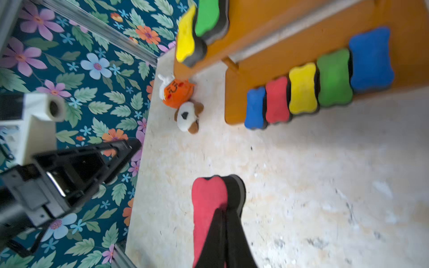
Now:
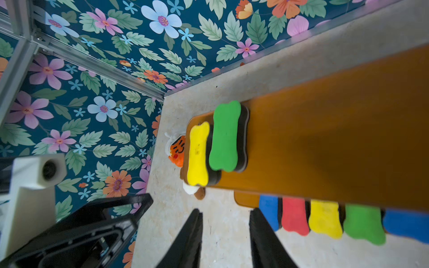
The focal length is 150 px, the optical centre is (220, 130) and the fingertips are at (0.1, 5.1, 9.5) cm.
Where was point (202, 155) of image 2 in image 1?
[189, 32]
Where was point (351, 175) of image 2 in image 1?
out of view
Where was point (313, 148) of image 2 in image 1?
out of view
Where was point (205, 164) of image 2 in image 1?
[191, 35]
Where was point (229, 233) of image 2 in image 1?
[221, 153]
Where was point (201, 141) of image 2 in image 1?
[188, 22]
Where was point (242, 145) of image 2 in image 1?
[224, 5]
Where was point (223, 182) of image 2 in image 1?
[209, 54]
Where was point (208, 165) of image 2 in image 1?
[194, 34]
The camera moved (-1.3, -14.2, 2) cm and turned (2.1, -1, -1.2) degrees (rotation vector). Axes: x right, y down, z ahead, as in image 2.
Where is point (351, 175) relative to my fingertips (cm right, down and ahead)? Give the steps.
Match in image 1: out of view, so can't triangulate
Depth by eye ≈ 10.5 cm
Right of the camera ≈ 9.1 cm
Down from the camera ≈ 3.0 cm
From the fingertips = (right, down, depth) - fingertips = (9.1, 3.0, 10.5) - (0.1, 5.1, 9.5) = (9.0, -2.1, 1.0) cm
Between the fingers? no
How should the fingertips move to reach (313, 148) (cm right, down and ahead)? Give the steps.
Match in image 1: out of view, so can't triangulate
Depth by eye ≈ 12.4 cm
Right of the camera = (x - centre x) * depth / focal length = (313 - 220) * 12.4 / 150 = 7.7 cm
Down from the camera = (y - centre y) * depth / focal length = (148 - 130) * 12.4 / 150 = 1.5 cm
From the fingertips = (right, down, depth) - fingertips = (7.7, 1.5, 12.4) - (0.1, 5.1, 9.5) = (7.6, -3.6, 2.9) cm
Between the fingers? no
